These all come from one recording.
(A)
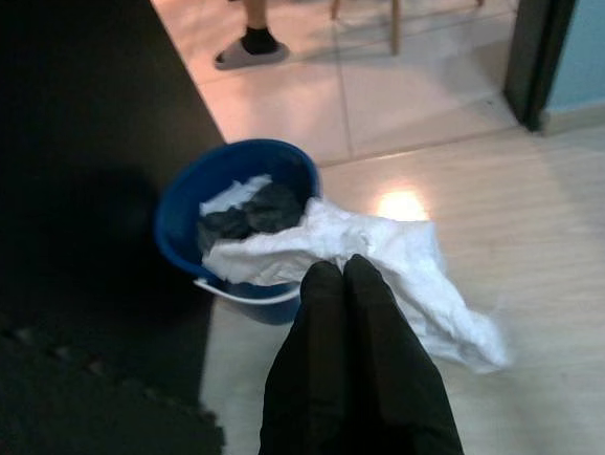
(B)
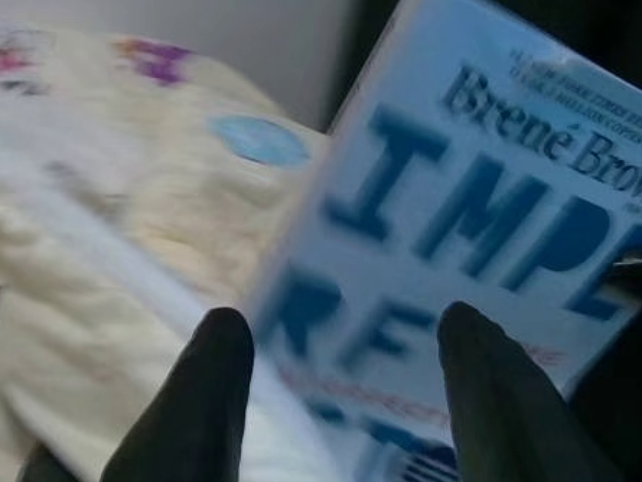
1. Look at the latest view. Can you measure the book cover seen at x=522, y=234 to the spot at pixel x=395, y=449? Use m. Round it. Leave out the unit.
0.12
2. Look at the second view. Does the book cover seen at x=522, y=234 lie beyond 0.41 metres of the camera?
No
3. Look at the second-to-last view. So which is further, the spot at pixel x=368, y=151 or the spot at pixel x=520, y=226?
spot at pixel x=368, y=151
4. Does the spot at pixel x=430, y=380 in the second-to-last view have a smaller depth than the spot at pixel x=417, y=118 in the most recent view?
Yes
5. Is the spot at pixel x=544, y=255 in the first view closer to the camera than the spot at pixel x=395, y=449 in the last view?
No
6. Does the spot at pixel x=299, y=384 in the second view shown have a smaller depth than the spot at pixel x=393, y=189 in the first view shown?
Yes
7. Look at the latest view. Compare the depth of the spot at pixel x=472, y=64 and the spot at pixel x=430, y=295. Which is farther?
spot at pixel x=430, y=295
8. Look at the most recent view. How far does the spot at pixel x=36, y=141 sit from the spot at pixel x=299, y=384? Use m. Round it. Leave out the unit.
0.34
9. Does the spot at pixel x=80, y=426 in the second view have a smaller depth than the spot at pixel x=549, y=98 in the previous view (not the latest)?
Yes
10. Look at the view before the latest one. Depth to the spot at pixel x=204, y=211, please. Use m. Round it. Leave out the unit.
0.81
